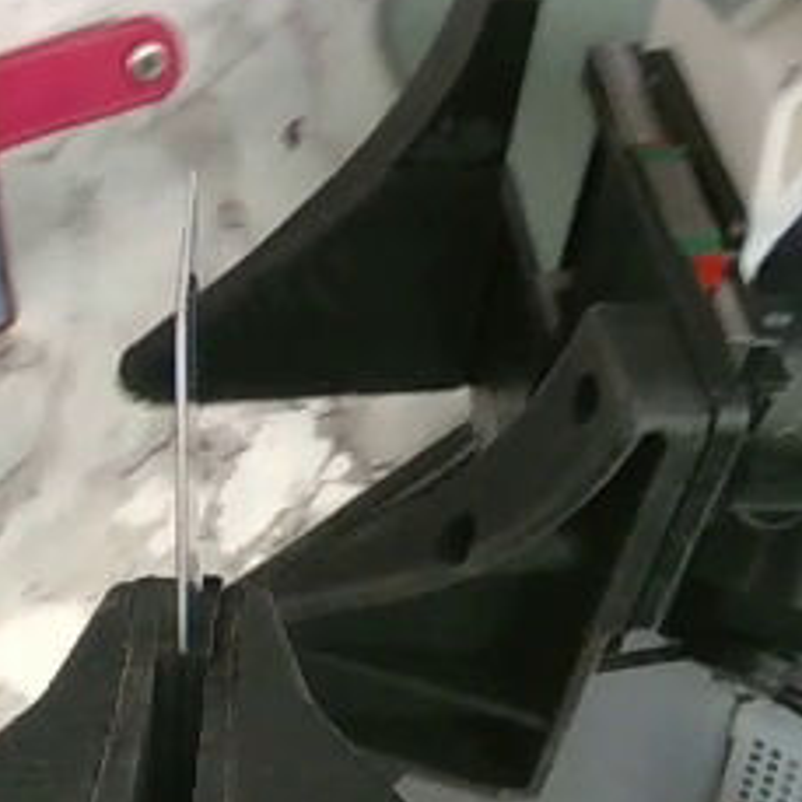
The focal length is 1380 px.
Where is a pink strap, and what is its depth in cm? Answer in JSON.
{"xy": [85, 75], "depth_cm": 32.8}
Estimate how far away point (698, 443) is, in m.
0.181
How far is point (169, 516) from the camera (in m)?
0.414
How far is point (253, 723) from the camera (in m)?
0.100
